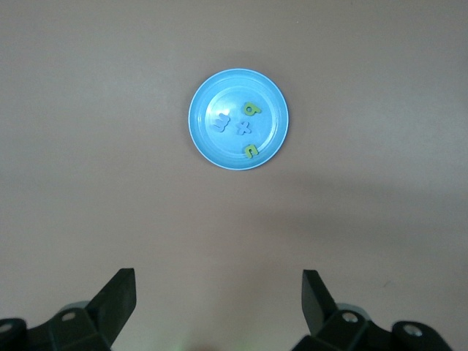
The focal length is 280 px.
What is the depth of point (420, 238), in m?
0.625
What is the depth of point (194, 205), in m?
0.619
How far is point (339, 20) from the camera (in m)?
0.554
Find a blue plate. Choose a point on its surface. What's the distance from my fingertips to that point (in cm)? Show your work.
Where the fingertips would meet: pixel (218, 285), depth ≈ 16.4 cm
Blue plate: pixel (238, 112), depth ≈ 57.8 cm
Forward = object depth - fingertip depth = 57.8 - 16.4 = 41.4 cm
Right of the fingertips ≈ 1.4 cm
Down from the fingertips ≈ -19.6 cm
Distance = √(forward² + right² + down²) = √(41.4² + 1.4² + (-19.6)²) = 45.8 cm
